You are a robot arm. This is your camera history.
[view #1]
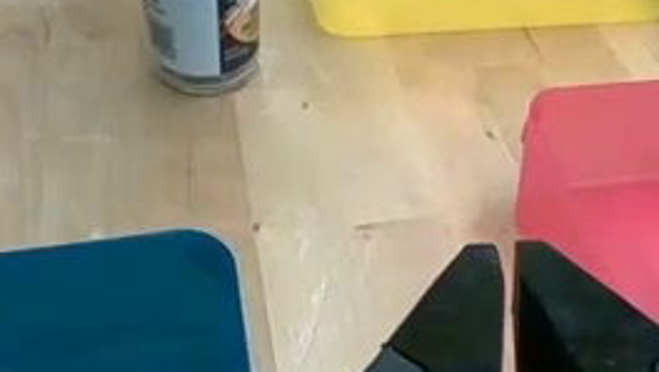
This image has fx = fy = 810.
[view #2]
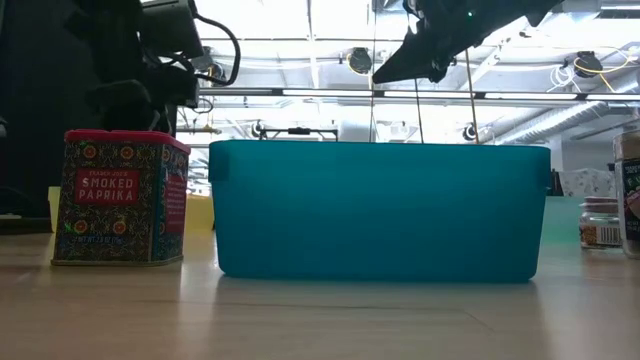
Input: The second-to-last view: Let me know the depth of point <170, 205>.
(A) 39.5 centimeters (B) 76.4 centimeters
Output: (A)
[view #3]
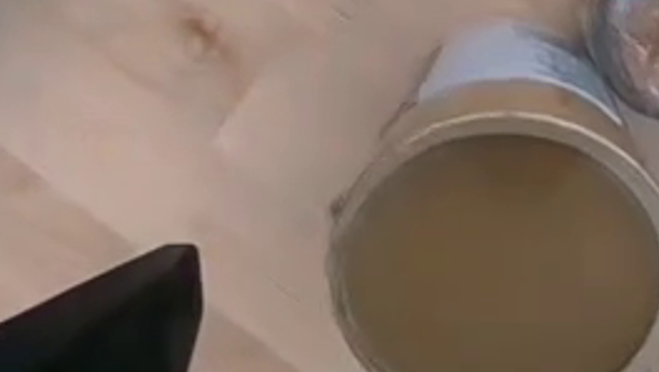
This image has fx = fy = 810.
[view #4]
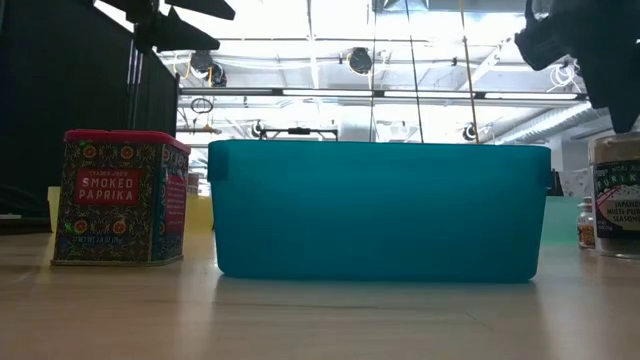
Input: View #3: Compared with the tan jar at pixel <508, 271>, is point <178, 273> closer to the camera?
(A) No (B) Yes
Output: (B)
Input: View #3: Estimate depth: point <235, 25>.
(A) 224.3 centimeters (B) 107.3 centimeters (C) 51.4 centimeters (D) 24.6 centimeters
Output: (D)
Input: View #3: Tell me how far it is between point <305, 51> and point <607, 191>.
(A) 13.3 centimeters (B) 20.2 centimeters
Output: (A)
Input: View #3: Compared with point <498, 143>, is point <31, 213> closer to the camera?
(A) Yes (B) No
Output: (B)
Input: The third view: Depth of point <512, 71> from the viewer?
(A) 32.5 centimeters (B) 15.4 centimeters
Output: (B)
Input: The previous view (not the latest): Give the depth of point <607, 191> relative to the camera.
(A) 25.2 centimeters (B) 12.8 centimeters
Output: (B)
